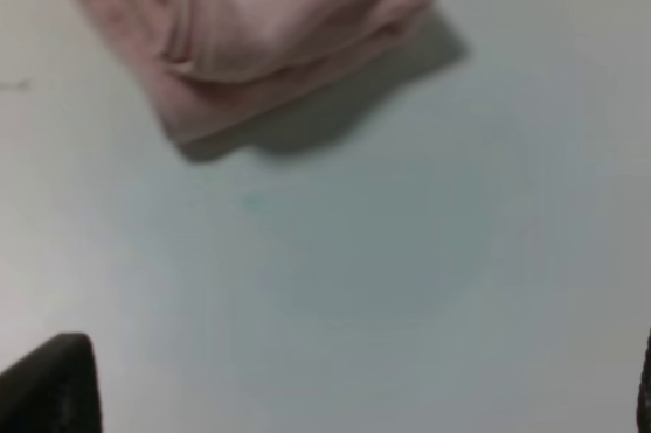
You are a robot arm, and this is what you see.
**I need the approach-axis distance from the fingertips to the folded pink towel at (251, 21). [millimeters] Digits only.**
300

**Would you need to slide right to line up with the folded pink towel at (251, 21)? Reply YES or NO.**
NO

